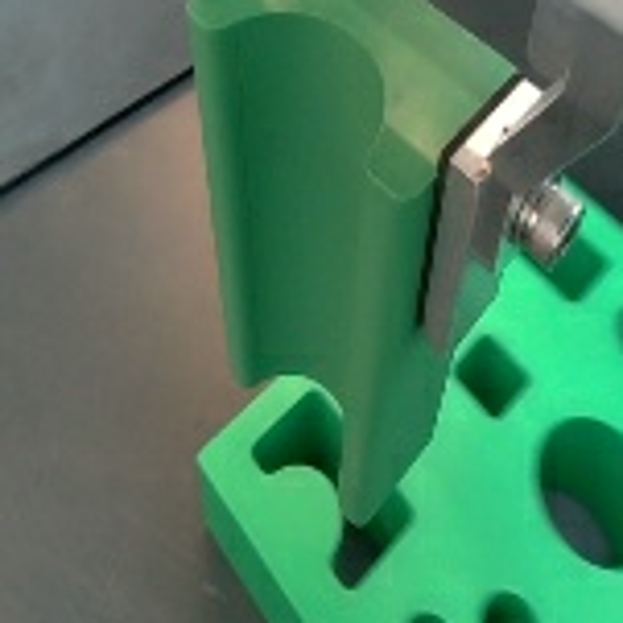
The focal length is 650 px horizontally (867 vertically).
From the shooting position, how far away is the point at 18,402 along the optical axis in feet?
1.08

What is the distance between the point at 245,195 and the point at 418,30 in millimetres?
55

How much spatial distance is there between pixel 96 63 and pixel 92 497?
22.6cm

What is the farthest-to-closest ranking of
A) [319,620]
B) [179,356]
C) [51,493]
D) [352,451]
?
[179,356]
[51,493]
[319,620]
[352,451]

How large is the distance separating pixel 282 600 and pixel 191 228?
0.649 feet

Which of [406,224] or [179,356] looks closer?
[406,224]

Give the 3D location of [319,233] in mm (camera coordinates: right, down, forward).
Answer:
(2, -15, 160)

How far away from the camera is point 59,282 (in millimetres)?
369

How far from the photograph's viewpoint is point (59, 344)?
1.144ft

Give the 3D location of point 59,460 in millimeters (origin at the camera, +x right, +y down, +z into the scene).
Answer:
(-124, 55, 317)

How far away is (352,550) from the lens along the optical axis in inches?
11.71

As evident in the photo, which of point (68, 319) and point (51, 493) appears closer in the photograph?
point (51, 493)

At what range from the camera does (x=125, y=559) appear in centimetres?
29.5

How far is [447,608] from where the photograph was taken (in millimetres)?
241

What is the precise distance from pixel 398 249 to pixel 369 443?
0.05 metres

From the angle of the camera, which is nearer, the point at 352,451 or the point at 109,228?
the point at 352,451

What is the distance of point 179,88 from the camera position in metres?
0.45

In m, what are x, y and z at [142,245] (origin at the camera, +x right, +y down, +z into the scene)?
(-0.101, -0.029, 0.384)

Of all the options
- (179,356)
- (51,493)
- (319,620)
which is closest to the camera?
(319,620)

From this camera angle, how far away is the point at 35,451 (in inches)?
12.53

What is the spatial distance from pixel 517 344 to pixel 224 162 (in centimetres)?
19.3

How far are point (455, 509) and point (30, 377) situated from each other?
0.22m

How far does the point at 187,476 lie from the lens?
1.037 feet
